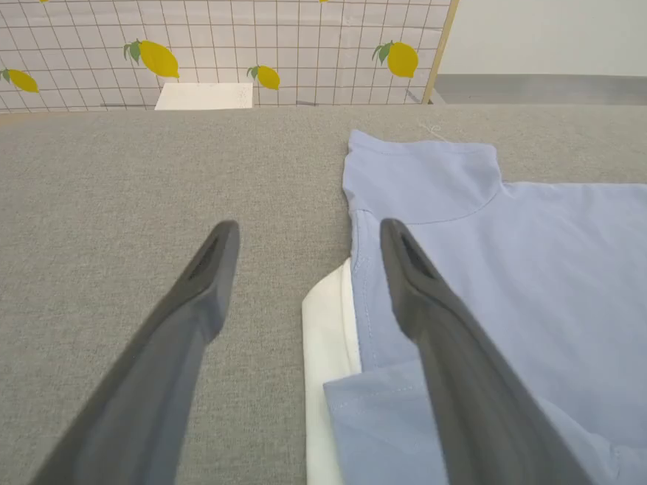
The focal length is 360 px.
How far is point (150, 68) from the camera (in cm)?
84.5
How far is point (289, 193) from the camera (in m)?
0.31
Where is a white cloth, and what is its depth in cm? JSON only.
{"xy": [330, 331], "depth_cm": 22.0}
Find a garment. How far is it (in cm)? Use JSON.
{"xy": [606, 276], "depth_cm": 26.0}
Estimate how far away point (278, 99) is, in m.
0.93
